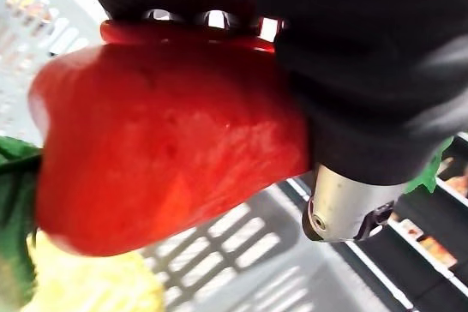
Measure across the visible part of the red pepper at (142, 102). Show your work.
Actual size ≈ 6.3 cm
Endpoints: (111, 26), (193, 224)
Apparent size = √((193 - 111)² + (224 - 26)²) = 214 px
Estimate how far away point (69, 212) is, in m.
0.055
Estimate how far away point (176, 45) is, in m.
0.067
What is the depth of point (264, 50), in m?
0.084
